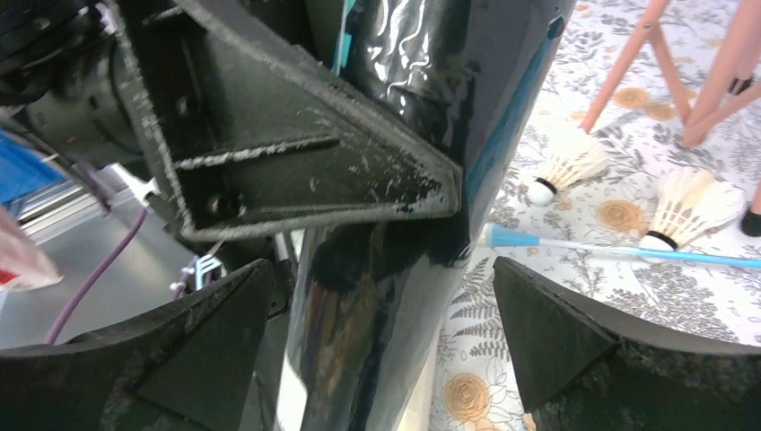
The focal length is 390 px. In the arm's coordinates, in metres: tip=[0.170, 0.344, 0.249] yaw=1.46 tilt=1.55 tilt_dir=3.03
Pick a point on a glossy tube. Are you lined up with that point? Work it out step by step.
Glossy tube: at (450, 57)
Spot straight below the gripper: (382, 267)
Gap right in the image ≈ 0.040 m
Gap up in the image ≈ 0.013 m
Image right, in the arm's axes = (cos(yaw), sin(yaw)) = (cos(1.46), sin(1.46)) = (0.111, 0.994)
Image up, in the arm's axes = (-sin(yaw), cos(yaw)) = (-0.994, 0.111)
Move = gap right * image right + gap up * image up = 0.040 * (0.111, 0.994) + 0.013 * (-0.994, 0.111) = (-0.008, 0.041) m
New position = tip + move = (0.170, 0.344) + (-0.008, 0.041) = (0.162, 0.385) m
Distance to move = sqrt((-0.008)^2 + 0.041^2) = 0.042 m
Lined up (within 0.02 m)? 0.042 >= 0.02, so no
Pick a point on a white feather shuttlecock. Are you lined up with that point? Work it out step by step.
White feather shuttlecock: at (577, 161)
Spot straight below the gripper: (382, 267)
Gap right in the image ≈ 0.149 m
Gap up in the image ≈ 0.220 m
Image right, in the arm's axes = (cos(yaw), sin(yaw)) = (cos(1.46), sin(1.46)) = (0.111, 0.994)
Image up, in the arm's axes = (-sin(yaw), cos(yaw)) = (-0.994, 0.111)
Move = gap right * image right + gap up * image up = 0.149 * (0.111, 0.994) + 0.220 * (-0.994, 0.111) = (-0.202, 0.173) m
New position = tip + move = (0.170, 0.344) + (-0.202, 0.173) = (-0.032, 0.517) m
Distance to move = sqrt((-0.202)^2 + 0.173^2) = 0.266 m
Lined up (within 0.02 m)? 0.266 >= 0.02, so no
